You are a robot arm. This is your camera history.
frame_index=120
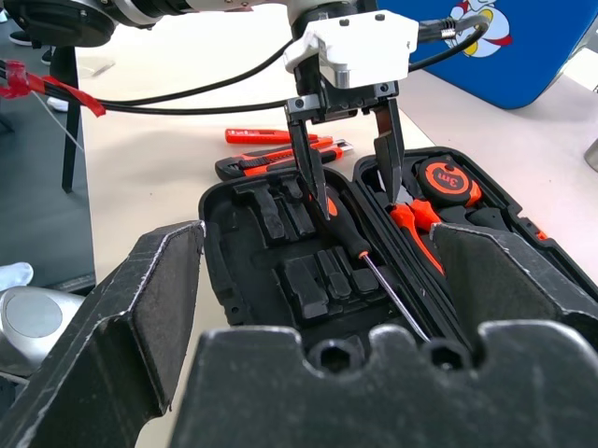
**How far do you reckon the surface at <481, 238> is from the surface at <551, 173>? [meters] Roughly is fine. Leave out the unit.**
0.45

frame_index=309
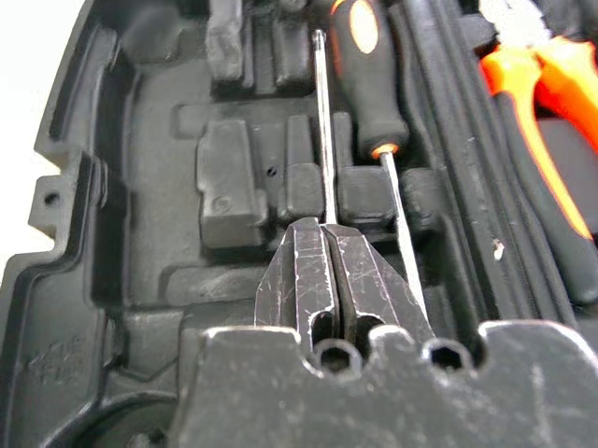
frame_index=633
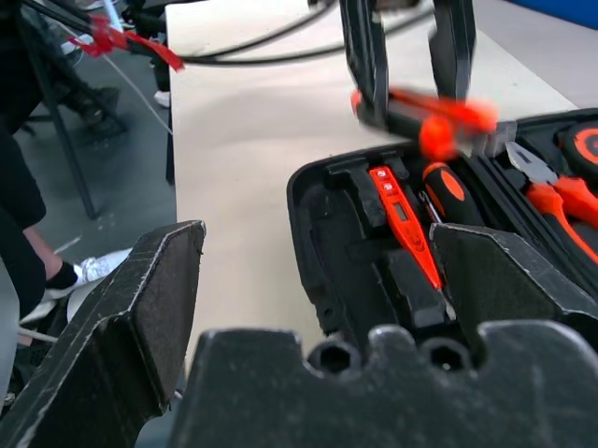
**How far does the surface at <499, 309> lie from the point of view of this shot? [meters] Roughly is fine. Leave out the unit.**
0.07

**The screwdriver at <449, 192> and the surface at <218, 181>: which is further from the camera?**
surface at <218, 181>

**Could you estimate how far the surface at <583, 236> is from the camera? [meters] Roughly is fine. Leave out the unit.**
0.23

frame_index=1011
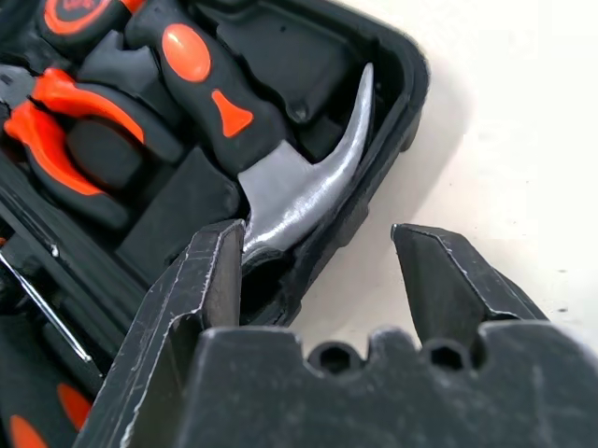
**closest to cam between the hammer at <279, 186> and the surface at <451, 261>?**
surface at <451, 261>

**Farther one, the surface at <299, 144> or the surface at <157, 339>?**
surface at <299, 144>

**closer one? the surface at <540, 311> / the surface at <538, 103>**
surface at <540, 311>

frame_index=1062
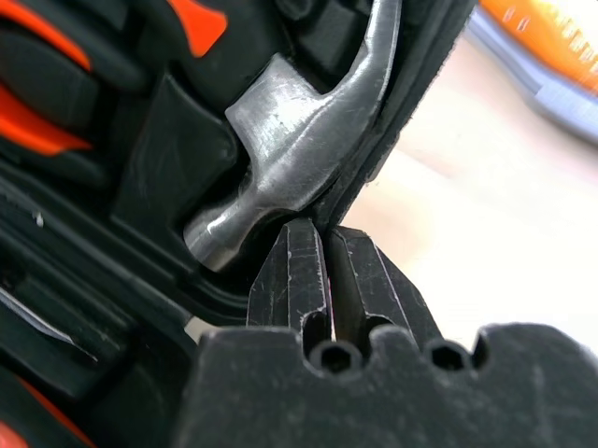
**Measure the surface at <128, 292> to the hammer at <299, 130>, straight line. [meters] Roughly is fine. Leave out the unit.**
0.09

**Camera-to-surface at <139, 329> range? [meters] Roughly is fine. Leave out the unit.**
0.13

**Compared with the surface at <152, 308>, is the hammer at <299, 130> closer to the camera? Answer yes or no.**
yes

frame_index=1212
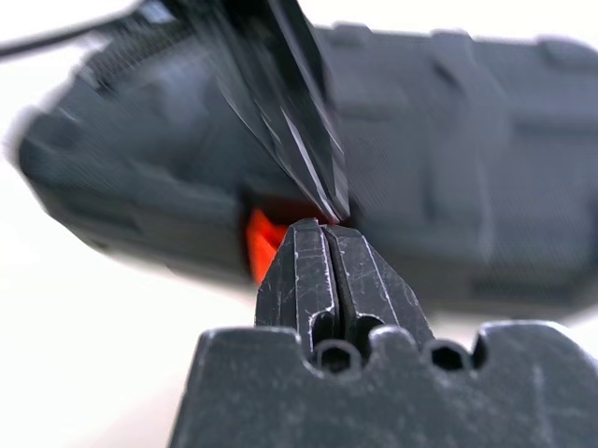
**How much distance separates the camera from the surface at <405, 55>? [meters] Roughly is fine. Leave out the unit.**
0.19

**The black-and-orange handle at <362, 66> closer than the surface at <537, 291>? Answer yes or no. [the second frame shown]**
no

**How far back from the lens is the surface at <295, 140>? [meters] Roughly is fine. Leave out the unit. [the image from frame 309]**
0.13

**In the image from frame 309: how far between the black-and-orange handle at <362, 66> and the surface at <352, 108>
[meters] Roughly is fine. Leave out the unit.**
0.02

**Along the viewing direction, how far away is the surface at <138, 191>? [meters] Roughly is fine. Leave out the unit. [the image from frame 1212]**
0.13

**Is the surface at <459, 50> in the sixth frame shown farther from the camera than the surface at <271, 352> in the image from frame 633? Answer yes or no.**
yes

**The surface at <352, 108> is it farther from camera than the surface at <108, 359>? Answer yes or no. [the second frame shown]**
yes

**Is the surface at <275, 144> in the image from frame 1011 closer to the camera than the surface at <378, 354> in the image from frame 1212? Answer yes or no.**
no

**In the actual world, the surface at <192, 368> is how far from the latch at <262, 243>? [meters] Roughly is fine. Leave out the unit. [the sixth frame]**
0.07

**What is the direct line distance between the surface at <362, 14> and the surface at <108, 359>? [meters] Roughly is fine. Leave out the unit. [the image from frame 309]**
0.15

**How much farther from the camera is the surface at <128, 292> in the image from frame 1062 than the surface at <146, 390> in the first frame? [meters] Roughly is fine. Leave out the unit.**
0.07

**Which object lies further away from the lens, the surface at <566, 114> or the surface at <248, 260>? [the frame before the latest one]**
surface at <566, 114>

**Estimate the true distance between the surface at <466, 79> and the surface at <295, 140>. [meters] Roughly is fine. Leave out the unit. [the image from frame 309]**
0.07

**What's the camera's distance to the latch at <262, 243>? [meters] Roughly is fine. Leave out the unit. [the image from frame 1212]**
0.12

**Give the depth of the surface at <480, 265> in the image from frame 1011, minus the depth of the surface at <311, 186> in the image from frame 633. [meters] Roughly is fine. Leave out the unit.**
-0.21

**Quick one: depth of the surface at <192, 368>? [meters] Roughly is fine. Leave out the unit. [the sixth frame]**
0.05

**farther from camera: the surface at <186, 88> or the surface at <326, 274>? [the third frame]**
surface at <186, 88>

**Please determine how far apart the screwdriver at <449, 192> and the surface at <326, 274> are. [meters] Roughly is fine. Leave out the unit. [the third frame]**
0.10

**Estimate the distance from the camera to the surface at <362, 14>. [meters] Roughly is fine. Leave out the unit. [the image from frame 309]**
0.15

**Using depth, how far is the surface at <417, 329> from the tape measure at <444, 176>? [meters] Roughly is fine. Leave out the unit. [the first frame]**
0.17

